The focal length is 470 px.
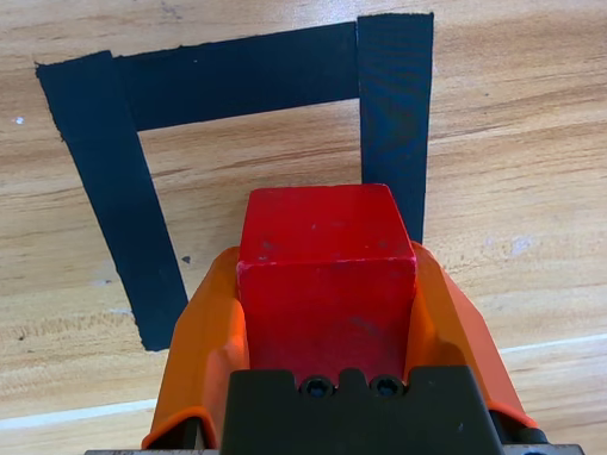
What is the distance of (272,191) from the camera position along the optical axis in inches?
5.30

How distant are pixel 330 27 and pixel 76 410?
0.17m

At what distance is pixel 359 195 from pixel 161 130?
0.190ft

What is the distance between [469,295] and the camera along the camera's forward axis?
17.4 cm

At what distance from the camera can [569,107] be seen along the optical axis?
0.456ft

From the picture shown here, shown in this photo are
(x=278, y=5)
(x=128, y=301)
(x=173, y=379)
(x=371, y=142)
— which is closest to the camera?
(x=173, y=379)

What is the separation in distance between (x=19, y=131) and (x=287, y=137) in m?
0.07

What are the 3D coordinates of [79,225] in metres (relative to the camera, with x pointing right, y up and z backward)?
(-0.069, 0.001, -0.142)

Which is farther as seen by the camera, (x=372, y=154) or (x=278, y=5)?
(x=372, y=154)

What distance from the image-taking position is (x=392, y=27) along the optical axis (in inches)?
4.81

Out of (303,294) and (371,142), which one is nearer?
(303,294)

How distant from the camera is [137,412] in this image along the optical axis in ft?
0.62

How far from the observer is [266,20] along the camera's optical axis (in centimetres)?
11.8

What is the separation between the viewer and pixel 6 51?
4.51 inches

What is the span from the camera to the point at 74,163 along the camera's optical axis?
0.13 m

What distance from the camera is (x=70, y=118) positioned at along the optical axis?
12.5 cm

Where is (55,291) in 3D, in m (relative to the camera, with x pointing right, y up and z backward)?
(-0.083, -0.021, -0.154)

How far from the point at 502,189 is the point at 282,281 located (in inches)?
3.36

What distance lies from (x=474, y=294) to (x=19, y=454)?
200 mm

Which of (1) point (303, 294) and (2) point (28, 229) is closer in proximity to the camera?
(1) point (303, 294)

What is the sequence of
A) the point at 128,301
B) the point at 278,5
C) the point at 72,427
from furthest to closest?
the point at 72,427 → the point at 128,301 → the point at 278,5

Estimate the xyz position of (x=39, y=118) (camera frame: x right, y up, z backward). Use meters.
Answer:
(-0.071, 0.029, -0.124)
